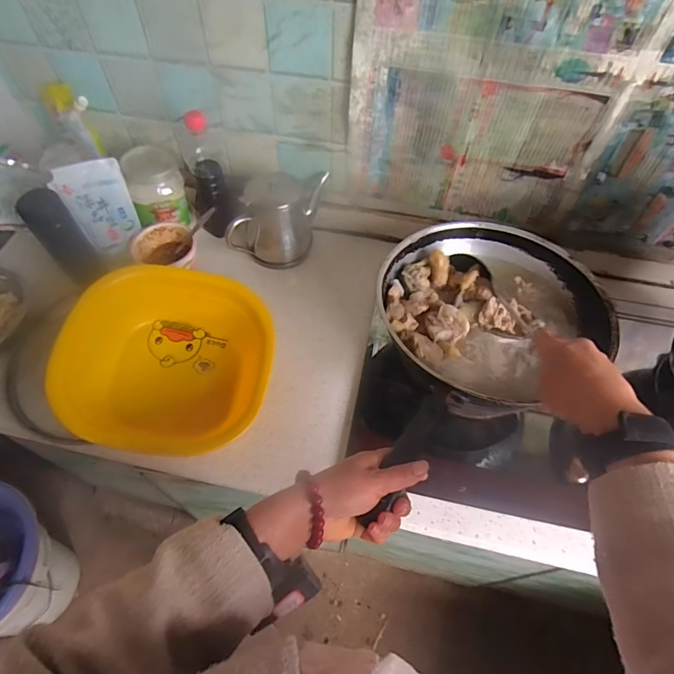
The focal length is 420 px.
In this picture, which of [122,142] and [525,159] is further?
[122,142]

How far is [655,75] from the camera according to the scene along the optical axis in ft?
1.906

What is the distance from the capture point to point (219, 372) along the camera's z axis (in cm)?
68.1

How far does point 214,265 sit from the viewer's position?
78.3 centimetres

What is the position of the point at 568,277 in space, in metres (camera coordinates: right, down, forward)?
(0.347, -0.088, 0.647)

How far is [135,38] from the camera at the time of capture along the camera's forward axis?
0.680 meters

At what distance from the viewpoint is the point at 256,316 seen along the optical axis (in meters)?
0.634

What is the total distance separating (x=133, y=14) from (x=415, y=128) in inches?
18.21

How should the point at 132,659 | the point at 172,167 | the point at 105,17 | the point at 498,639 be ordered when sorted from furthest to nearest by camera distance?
the point at 498,639 > the point at 172,167 > the point at 105,17 > the point at 132,659

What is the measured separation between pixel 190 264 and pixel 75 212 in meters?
0.202

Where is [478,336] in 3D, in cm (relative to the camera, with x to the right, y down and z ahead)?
(19.4, 0.0, 59.1)

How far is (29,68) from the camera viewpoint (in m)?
0.748

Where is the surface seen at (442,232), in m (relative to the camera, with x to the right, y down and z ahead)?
(0.164, -0.161, 0.668)

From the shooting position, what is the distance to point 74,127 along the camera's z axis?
776mm

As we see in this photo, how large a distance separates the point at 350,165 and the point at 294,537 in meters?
0.634

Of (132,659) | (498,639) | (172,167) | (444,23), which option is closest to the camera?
(132,659)

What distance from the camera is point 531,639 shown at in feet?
3.522

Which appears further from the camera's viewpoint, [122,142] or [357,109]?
[122,142]

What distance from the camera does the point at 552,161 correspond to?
70.2 centimetres

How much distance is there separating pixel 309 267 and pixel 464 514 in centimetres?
50.6

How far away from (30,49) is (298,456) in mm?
821

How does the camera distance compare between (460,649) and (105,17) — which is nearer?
(105,17)

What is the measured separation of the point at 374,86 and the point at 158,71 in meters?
0.366
